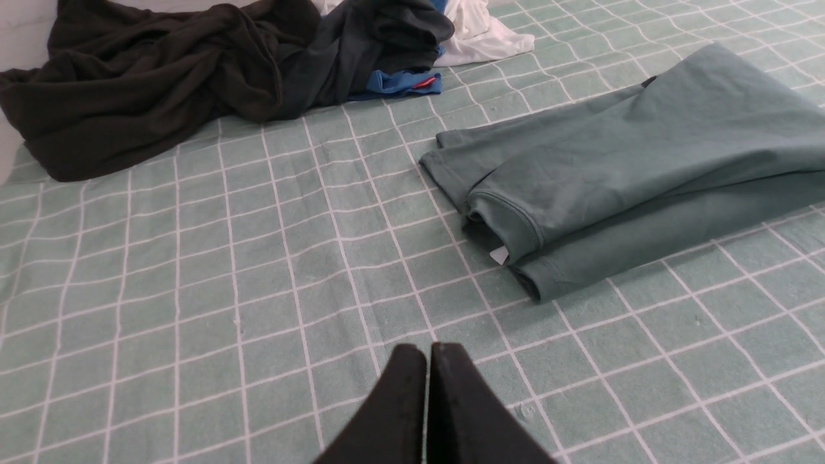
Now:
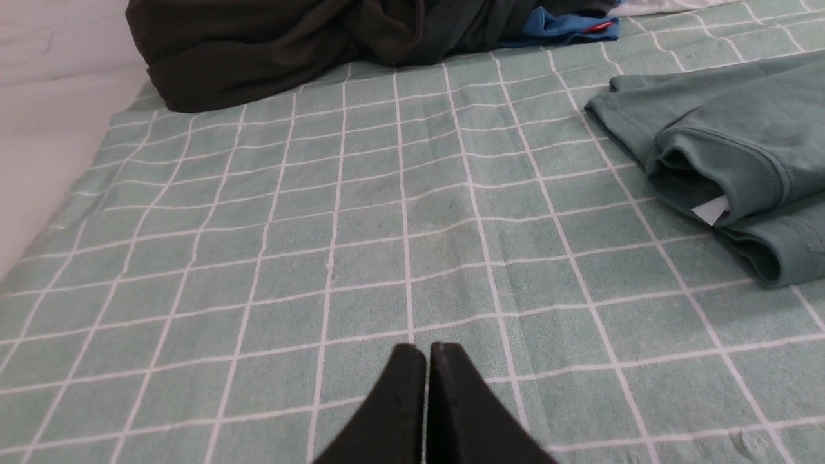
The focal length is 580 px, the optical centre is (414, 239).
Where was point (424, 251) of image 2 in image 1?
[310, 299]
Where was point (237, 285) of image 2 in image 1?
[163, 348]
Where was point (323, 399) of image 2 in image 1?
[252, 430]
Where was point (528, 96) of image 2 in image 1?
[376, 151]
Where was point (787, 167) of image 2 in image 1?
[540, 227]
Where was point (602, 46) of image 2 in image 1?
[429, 100]
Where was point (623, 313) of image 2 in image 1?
[451, 332]
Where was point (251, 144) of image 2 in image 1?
[144, 212]
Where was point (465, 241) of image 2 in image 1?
[340, 289]
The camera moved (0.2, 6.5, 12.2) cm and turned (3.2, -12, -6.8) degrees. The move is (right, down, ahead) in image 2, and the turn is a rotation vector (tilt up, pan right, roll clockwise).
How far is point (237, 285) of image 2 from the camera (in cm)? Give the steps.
Match in image 1: (163, 348)
Lens distortion: small
Without the rotation = (163, 348) rotated by (-3.2, 12, 6.8) degrees = (283, 352)
Shift in y = 352 - 285 = 67 px
Pixels from centre = 352 - 239 = 113 px
Depth = (focal length * move down - pixels from centre * move ahead) / shift = (580 * 6.5 - 113 * 12.2) / 67 = (3770 - 1378.6) / 67 = 2391.4 / 67 = 35.7 cm
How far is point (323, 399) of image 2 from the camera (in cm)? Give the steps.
Match in image 1: (252, 430)
Lens distortion: small
Without the rotation = (252, 430) rotated by (-3.2, 12, 6.8) degrees = (353, 445)
Shift in y = 445 - 399 = 46 px
Pixels from centre = 445 - 239 = 206 px
Depth = (focal length * move down - pixels from centre * move ahead) / shift = (580 * 6.5 - 206 * 12.2) / 46 = (3770 - 2513.2) / 46 = 1256.8 / 46 = 27.3 cm
